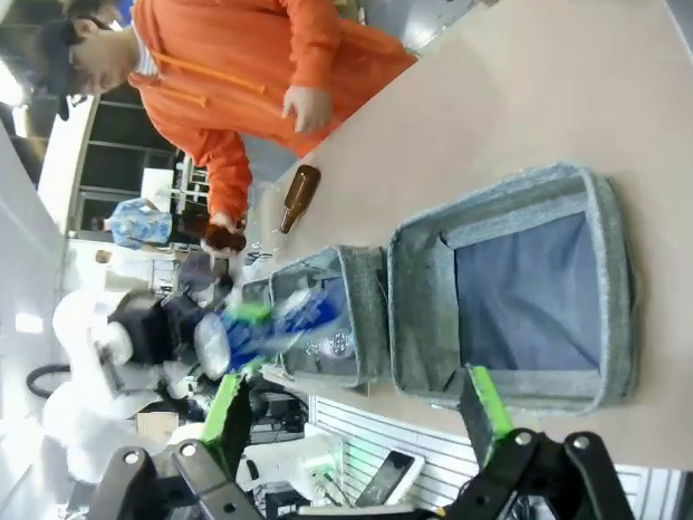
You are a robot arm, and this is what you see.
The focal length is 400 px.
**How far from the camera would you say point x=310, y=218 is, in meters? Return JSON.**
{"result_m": 0.959}

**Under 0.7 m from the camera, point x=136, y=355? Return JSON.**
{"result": true}

